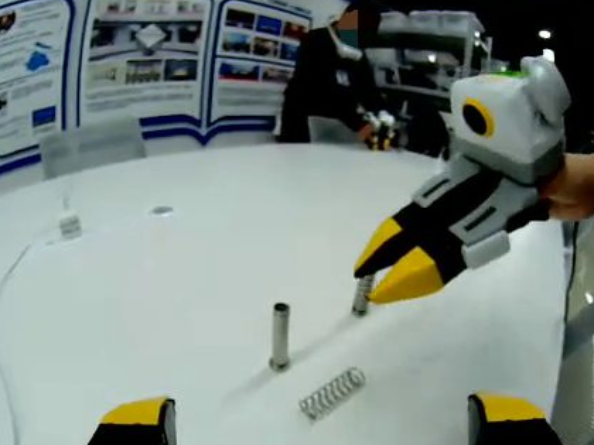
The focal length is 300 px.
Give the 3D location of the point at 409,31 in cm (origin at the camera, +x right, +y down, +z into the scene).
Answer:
(91.6, -168.8, 208.3)

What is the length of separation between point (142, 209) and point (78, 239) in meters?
0.142

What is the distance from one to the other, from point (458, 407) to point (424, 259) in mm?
127

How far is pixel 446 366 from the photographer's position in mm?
215

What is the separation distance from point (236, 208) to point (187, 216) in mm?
90

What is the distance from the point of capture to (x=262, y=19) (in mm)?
2096

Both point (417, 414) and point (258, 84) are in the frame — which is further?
point (258, 84)

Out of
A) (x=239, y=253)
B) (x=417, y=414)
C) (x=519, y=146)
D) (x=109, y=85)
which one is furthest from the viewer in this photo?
(x=109, y=85)

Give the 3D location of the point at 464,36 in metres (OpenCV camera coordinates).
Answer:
(1.244, -1.512, 1.738)

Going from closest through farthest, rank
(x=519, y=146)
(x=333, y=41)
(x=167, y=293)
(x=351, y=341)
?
(x=519, y=146) < (x=351, y=341) < (x=167, y=293) < (x=333, y=41)

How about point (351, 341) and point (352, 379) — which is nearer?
point (352, 379)

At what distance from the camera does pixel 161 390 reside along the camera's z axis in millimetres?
178

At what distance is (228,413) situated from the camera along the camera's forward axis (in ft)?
0.553

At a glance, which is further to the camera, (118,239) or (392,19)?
(392,19)

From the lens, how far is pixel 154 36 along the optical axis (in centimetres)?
163.1

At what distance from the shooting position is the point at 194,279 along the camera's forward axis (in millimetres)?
315

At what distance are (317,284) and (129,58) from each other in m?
2.107

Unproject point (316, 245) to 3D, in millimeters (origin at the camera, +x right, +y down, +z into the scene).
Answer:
(26, 31, 414)

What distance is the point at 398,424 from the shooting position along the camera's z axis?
16.4 cm

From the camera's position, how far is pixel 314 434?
158mm

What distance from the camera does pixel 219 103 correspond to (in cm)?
220.2

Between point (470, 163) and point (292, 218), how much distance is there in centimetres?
33.2

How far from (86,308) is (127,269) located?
0.267 feet
